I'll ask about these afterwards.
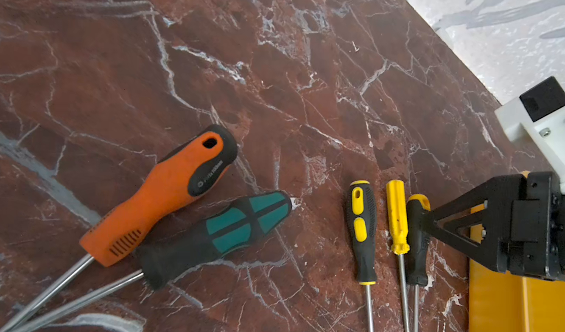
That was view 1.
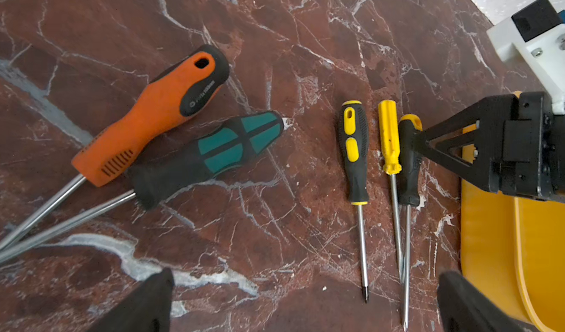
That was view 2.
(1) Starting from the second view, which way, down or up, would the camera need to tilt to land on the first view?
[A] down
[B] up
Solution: [B]
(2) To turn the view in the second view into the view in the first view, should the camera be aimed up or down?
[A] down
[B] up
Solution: [B]
